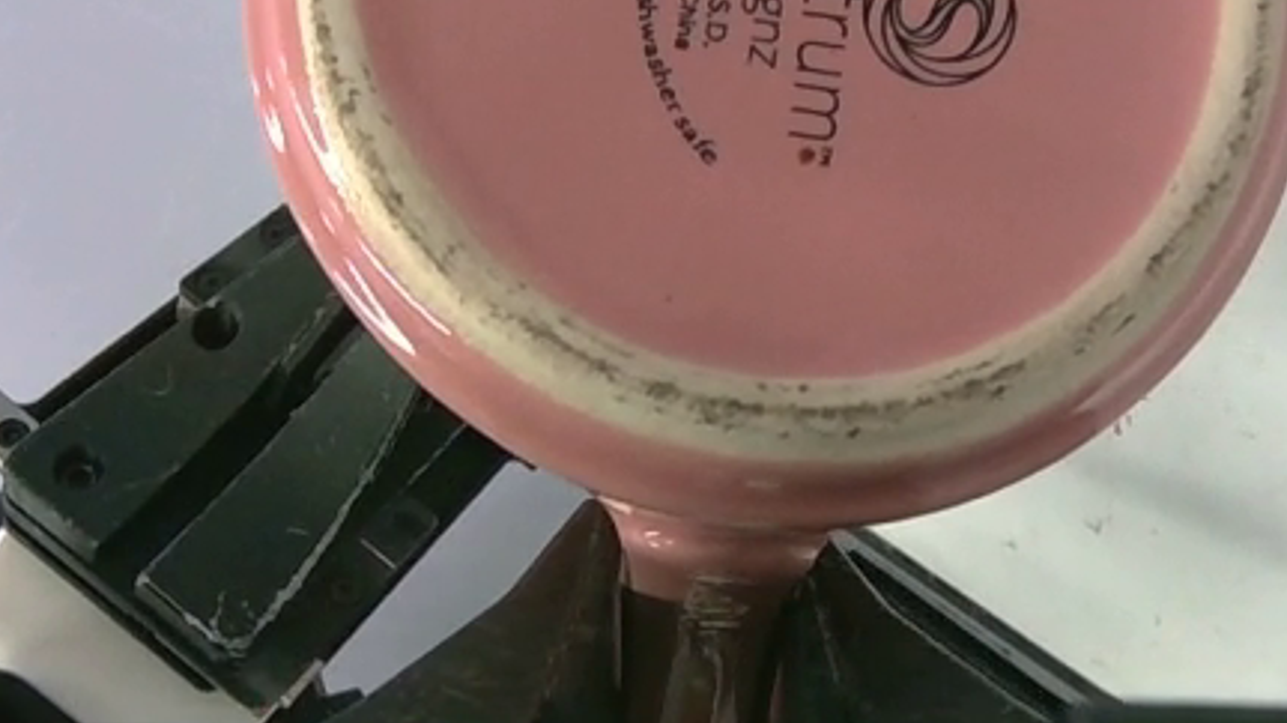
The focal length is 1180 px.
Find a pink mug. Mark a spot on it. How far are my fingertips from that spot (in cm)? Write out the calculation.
Where the fingertips would meet: at (702, 523), depth ~ 14.9 cm
Pink mug: at (780, 58), depth ~ 10.0 cm
Forward = object depth - fingertip depth = 10.0 - 14.9 = -4.9 cm
Right of the fingertips ~ 0.8 cm
Down from the fingertips ~ -4.6 cm
Total distance = sqrt(forward**2 + right**2 + down**2) = sqrt((-4.9)**2 + 0.8**2 + (-4.6)**2) = 6.8 cm
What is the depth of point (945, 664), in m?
0.090
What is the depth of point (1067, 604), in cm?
45.6
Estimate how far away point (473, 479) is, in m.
0.242
